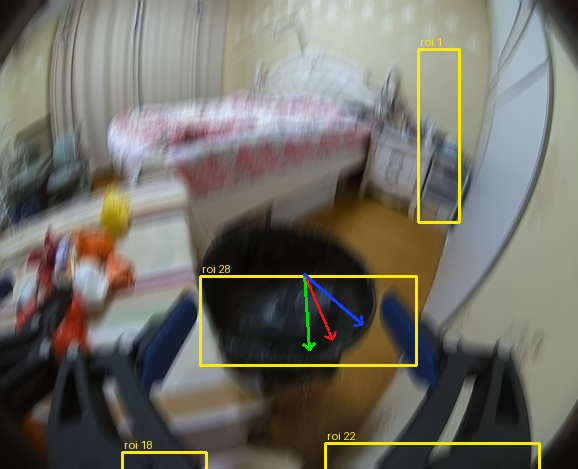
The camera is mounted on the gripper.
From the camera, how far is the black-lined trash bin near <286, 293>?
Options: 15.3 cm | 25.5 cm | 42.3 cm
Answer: 42.3 cm
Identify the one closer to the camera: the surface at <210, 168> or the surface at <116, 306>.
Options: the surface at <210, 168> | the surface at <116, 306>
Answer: the surface at <116, 306>
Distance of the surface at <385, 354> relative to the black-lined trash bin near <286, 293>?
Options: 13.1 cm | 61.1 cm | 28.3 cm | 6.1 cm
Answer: 61.1 cm
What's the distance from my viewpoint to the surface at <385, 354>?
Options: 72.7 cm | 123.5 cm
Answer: 72.7 cm
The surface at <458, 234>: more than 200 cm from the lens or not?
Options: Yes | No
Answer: No
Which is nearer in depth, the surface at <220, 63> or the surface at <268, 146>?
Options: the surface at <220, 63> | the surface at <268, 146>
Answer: the surface at <268, 146>
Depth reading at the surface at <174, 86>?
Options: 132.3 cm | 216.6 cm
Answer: 216.6 cm
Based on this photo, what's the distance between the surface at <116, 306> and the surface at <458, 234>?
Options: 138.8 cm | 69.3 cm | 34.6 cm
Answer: 138.8 cm
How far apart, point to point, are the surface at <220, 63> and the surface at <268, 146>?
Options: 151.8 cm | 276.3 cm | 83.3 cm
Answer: 276.3 cm
